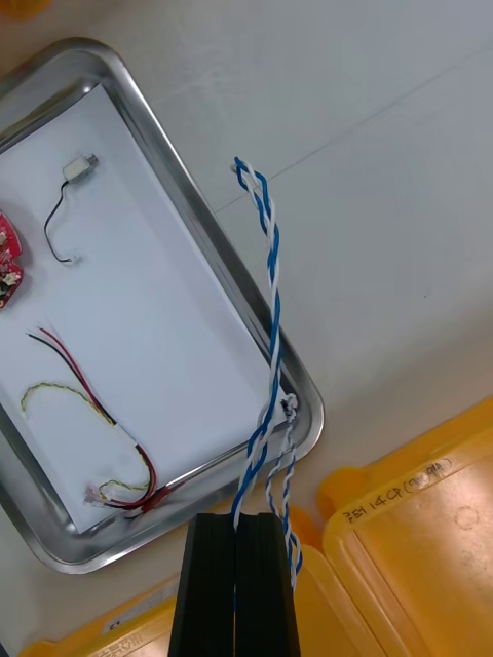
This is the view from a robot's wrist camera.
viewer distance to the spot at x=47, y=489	13.3 inches
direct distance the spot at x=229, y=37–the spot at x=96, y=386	11.5 inches
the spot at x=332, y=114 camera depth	12.1 inches
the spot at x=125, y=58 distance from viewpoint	12.2 inches
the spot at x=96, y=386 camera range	13.0 inches
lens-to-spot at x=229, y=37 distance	12.0 inches
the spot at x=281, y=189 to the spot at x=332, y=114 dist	2.7 inches
